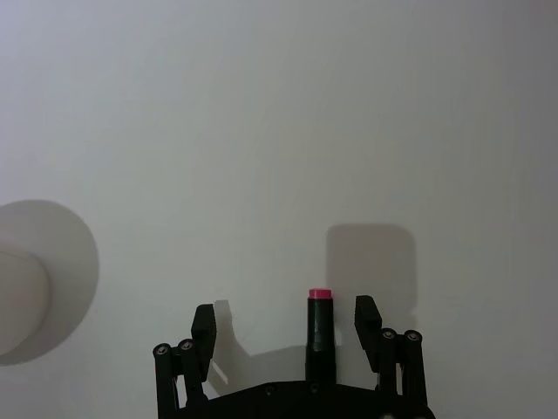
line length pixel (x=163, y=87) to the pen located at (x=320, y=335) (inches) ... 7.7
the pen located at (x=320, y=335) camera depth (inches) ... 7.2
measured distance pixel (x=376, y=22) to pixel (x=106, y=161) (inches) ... 8.8
